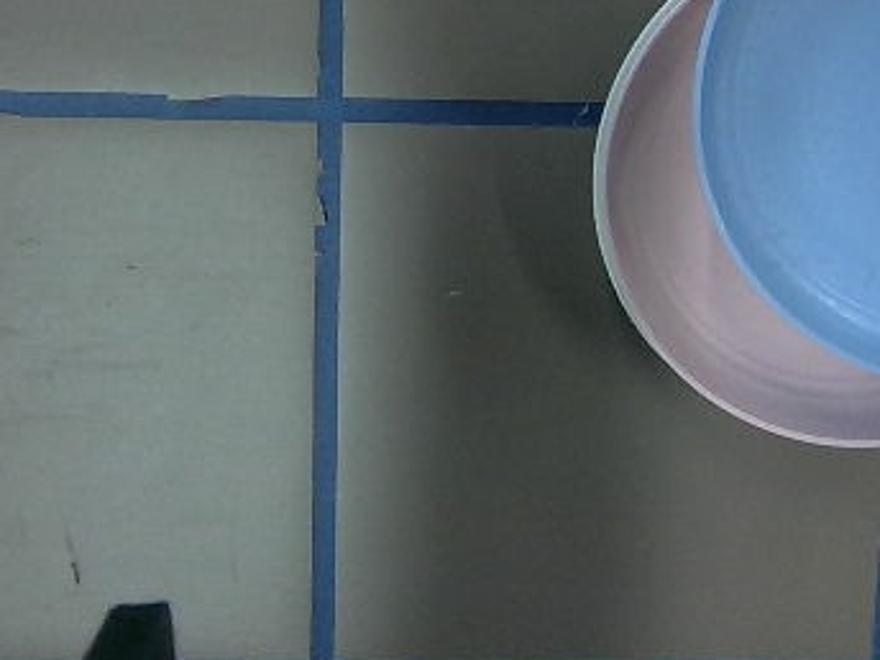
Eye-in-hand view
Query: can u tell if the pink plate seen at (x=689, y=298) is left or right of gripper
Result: right
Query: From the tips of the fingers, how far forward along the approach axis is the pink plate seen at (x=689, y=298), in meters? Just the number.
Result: 0.314
